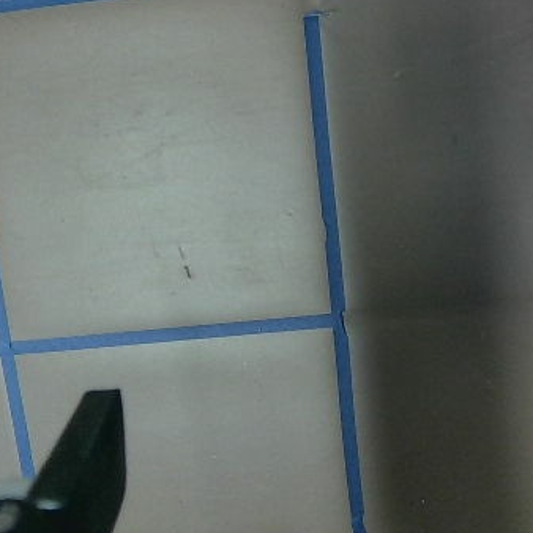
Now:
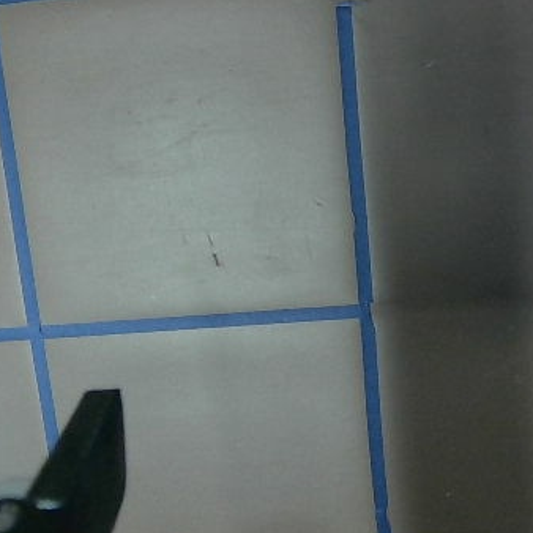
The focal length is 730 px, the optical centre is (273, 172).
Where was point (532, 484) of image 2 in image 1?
[506, 489]
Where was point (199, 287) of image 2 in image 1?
[171, 300]
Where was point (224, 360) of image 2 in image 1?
[198, 372]
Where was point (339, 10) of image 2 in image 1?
[307, 20]
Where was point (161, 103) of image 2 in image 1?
[129, 115]
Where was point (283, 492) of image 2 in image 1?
[259, 504]
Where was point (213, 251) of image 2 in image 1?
[185, 263]
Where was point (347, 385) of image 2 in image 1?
[321, 395]
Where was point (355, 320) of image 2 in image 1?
[328, 330]
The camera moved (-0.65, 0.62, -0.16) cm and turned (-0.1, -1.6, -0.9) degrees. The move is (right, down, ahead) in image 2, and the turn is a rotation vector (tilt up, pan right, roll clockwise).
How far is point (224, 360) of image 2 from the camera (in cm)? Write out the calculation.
In image 1: (198, 372)
Lens distortion: small
With the camera's turn undone = (198, 372) rotated by (0.1, 1.6, 0.9) degrees = (215, 369)
Shift in x = 215 − 224 = -9 px, too small to triangulate
Depth by eye ≈ 52.1 cm
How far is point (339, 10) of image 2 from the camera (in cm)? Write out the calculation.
In image 1: (307, 20)
Lens distortion: small
With the camera's turn undone = (307, 20) rotated by (0.1, 1.6, 0.9) degrees = (330, 19)
Shift in x = 330 − 339 = -9 px, too small to triangulate
Depth by eye ≈ 47.4 cm
